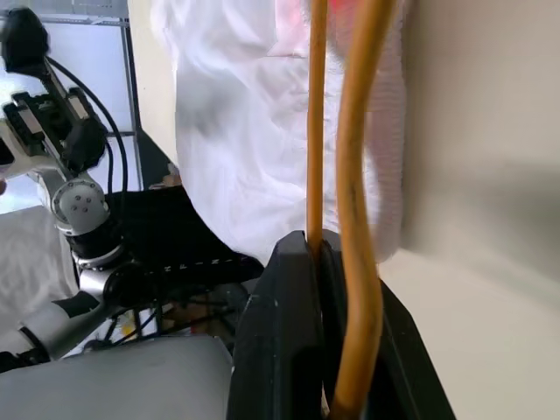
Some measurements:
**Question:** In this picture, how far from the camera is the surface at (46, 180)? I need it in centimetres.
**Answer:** 34.5 centimetres

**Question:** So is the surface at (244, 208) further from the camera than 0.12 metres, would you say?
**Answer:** Yes

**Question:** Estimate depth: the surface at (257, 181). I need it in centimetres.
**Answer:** 24.1 centimetres

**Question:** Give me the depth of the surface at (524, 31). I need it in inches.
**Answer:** 3.9 inches

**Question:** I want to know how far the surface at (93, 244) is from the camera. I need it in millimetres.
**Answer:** 395 millimetres

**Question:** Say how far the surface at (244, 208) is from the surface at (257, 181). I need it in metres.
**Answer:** 0.032 metres

